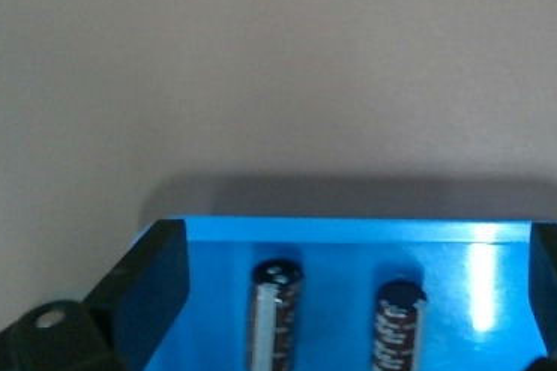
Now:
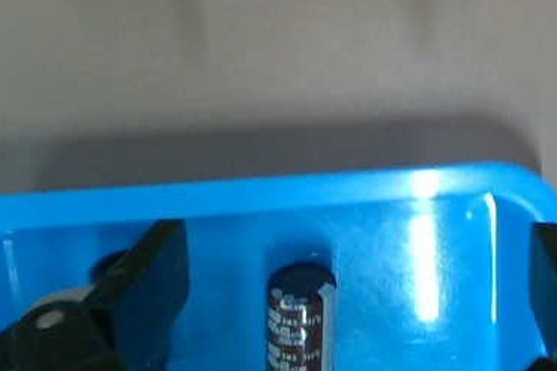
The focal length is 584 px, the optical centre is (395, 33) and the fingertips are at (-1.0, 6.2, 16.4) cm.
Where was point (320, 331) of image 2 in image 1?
[414, 335]
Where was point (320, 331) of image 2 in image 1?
[414, 335]
